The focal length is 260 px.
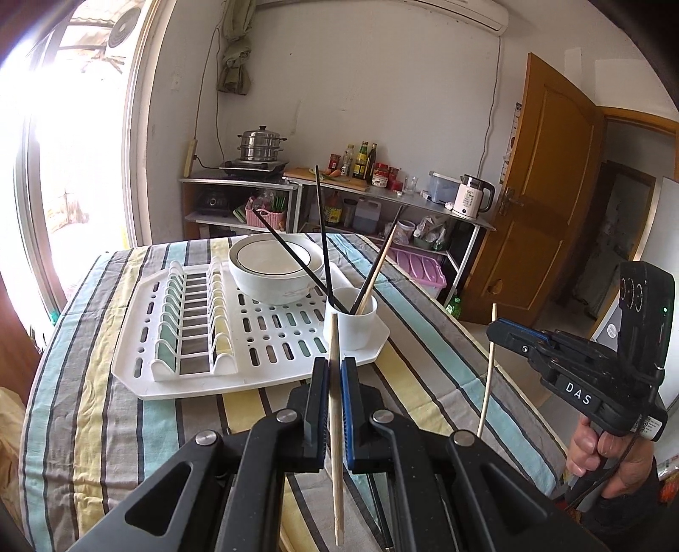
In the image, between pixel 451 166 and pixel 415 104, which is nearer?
pixel 415 104

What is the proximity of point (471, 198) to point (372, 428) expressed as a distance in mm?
1445

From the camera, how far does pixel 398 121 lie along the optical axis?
4.558 ft

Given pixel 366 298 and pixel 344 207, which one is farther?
pixel 344 207

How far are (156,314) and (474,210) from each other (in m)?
1.46

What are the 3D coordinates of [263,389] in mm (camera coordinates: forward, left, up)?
(289, 86, -109)

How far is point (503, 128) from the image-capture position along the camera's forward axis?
1.27 meters

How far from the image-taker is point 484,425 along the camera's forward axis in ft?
0.93

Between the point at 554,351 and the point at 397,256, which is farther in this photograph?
the point at 397,256

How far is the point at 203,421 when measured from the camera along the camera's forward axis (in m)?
0.23

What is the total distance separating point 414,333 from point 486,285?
4.761 feet

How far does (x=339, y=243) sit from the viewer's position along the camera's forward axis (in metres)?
0.68

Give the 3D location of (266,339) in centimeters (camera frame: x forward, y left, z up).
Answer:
(35.3, 9.7, -5.9)

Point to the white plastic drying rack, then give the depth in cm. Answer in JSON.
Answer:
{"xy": [272, 374], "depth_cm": 29.9}

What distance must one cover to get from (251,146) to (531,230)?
5.961 ft

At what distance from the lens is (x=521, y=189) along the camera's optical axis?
3.841 feet

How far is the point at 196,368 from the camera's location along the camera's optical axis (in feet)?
0.93

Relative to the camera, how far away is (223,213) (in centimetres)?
145.6
